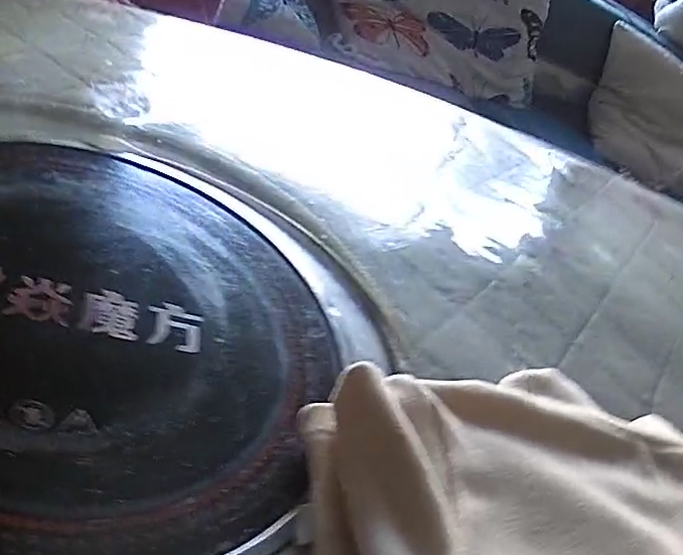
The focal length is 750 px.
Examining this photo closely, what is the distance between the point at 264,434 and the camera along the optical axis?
252mm

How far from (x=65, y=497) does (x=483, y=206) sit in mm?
341

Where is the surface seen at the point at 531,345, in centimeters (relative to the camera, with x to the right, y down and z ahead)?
(9.5, 3.2, 36.7)

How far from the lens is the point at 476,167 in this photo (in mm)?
525

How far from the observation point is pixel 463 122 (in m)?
0.592

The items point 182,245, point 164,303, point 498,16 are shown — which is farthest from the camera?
point 498,16

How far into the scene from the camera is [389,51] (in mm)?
1735

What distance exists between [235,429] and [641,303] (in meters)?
0.335

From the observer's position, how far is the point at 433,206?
1.452ft

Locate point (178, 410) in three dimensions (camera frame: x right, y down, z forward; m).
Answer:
(-0.054, 0.044, 0.245)

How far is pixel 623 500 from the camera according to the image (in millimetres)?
263

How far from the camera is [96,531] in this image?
0.640 ft

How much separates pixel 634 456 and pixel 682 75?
6.980ft

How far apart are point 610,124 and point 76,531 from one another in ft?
6.929

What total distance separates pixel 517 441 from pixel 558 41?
1995mm

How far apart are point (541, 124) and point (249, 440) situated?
1.848m

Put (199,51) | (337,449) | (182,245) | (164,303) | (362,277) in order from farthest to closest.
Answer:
(199,51) > (362,277) > (182,245) > (164,303) > (337,449)

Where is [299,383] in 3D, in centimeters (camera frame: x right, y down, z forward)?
(-1.6, 4.0, 28.0)

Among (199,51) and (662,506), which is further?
(199,51)

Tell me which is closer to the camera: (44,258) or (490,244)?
(44,258)

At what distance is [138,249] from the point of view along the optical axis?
0.993 ft

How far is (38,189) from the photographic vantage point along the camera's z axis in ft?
1.012

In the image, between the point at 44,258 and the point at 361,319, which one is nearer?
the point at 44,258
